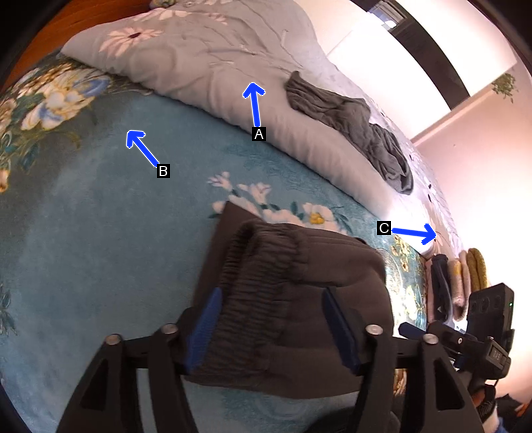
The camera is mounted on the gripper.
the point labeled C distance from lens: 21 inches
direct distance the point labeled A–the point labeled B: 9 inches
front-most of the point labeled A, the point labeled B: The point labeled B
